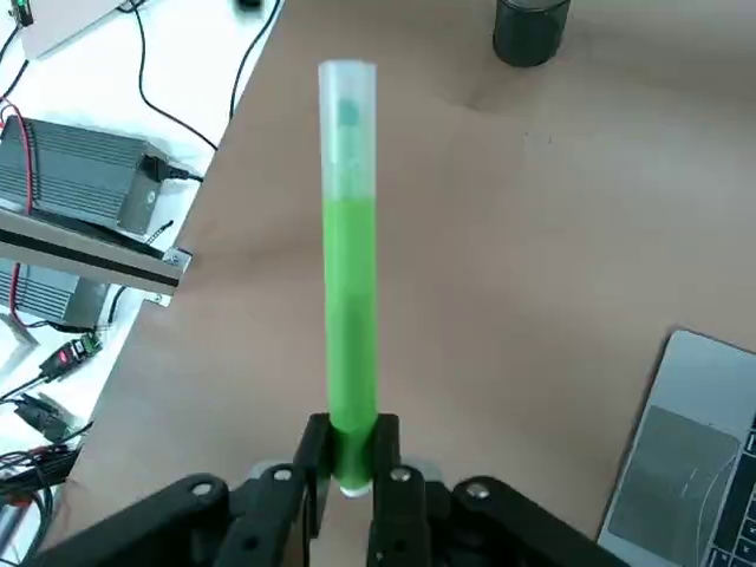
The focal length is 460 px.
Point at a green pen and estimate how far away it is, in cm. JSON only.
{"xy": [347, 82], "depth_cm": 11.5}
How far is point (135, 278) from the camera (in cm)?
52.9
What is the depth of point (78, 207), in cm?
60.3
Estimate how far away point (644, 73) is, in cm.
52.7
